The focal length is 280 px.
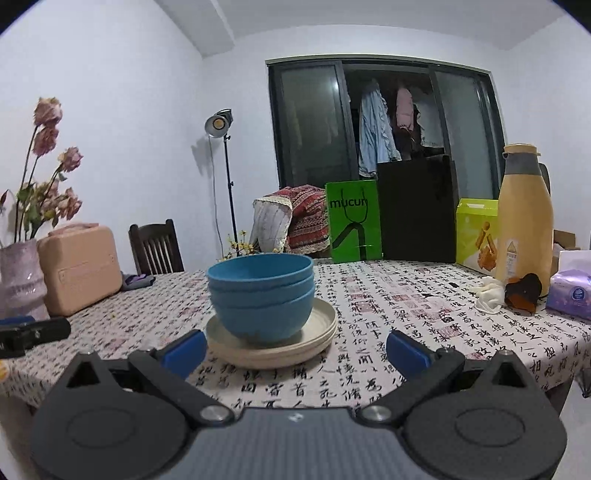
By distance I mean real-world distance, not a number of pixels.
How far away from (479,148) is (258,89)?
2255 mm

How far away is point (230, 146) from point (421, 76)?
7.069 ft

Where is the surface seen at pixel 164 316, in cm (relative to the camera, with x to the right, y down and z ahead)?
(-30.1, 17.0, 56.7)

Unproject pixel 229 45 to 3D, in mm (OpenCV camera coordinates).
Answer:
(-629, -1907, 2136)

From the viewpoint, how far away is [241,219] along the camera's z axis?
225.5cm

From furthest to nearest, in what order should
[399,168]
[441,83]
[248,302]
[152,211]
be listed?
[441,83]
[152,211]
[399,168]
[248,302]

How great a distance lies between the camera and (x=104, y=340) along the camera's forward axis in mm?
441

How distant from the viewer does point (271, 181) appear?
7.477 ft

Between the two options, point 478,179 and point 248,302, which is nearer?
point 248,302

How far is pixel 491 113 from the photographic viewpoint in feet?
7.149

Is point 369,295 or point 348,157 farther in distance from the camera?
point 348,157

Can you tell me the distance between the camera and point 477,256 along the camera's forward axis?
63.5 centimetres

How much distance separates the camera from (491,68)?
2.035m

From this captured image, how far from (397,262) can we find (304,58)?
225.8 centimetres

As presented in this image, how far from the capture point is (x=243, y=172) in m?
2.258

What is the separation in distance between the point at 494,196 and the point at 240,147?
256.6 centimetres

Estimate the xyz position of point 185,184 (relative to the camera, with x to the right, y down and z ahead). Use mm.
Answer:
(-794, -412, 1870)

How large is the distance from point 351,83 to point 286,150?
1240 mm

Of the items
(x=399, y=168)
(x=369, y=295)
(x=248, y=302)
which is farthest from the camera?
(x=399, y=168)

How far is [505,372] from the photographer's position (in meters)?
0.063

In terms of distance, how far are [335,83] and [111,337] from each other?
102.55 inches

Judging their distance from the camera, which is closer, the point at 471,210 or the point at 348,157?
the point at 471,210

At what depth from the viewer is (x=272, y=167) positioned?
2.275 metres
